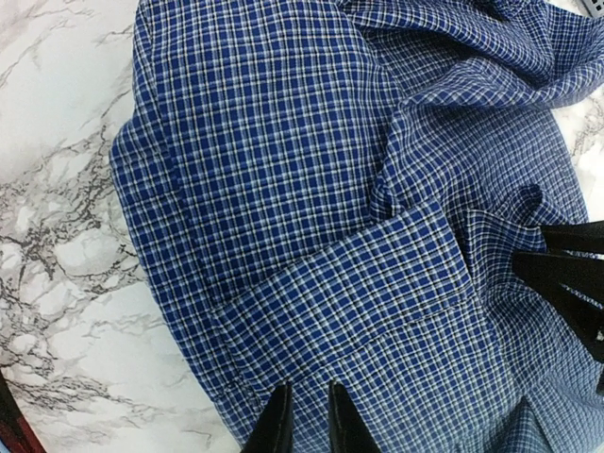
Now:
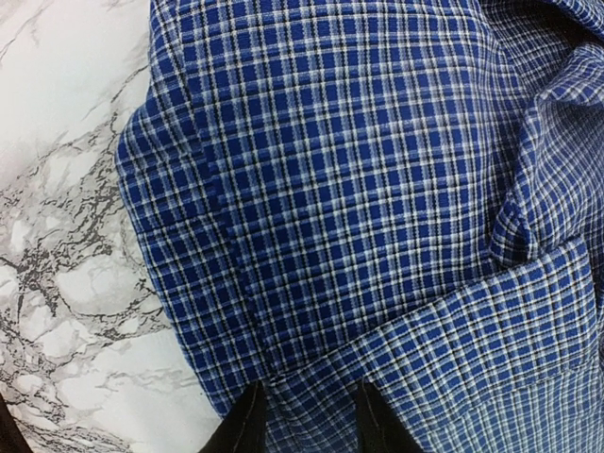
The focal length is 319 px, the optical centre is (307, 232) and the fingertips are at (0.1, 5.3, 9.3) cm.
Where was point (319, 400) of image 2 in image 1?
[247, 325]
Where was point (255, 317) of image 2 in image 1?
[201, 262]
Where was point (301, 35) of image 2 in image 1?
[230, 75]
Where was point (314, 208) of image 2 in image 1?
[239, 186]
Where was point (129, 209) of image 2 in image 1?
[118, 189]
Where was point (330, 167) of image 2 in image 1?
[250, 160]
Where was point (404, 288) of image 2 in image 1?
[306, 243]
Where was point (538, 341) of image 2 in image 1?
[415, 281]
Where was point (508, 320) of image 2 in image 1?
[385, 263]
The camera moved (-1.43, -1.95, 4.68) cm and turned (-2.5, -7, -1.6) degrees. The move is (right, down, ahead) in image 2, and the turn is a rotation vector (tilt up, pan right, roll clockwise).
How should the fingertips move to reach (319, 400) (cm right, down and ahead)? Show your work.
In image 1: (247, 325)
Lens distortion: too large to triangulate
Estimated depth ≈ 9.5 cm
Right of the camera ≈ 0.4 cm
Down from the camera ≈ 5.5 cm
Offset = (right, down, depth) − fingertips = (0.4, 5.5, 9.5) − (0.1, 5.3, 9.3) = (0.3, 0.2, 0.2) cm
Would closing now pinch that exact spot? yes
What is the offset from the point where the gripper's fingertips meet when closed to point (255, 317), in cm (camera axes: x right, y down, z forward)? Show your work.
In image 1: (201, 262)
Lens distortion: small
Corrected for the turn = (201, 262) rotated by (2.5, 7, 1.6) degrees = (242, 245)
Disparity in y = 245 − 317 = -72 px
Pixels from centre = 245 − 232 = 13 px
Depth = (focal length × move down − pixels from centre × move ahead) / disparity = (319 × (-1.95) − 13 × 4.68) / (-72) = (-622.05 − 60.84) / (-72) = -682.89 / (-72) = 9.5 cm
Right of the camera = (x − centre x) × depth / focal length = (255 − 307) × 9.5 / 319 = -1.5 cm
Down from the camera = (y − centre y) × depth / focal length = (317 − 232) × 9.5 / 319 = 2.5 cm
Offset = (right, down, depth) − fingertips = (-1.5, 2.5, 9.5) − (0.1, 5.3, 9.3) = (-1.6, -2.8, 0.2) cm
Would closing now pinch that exact spot? no
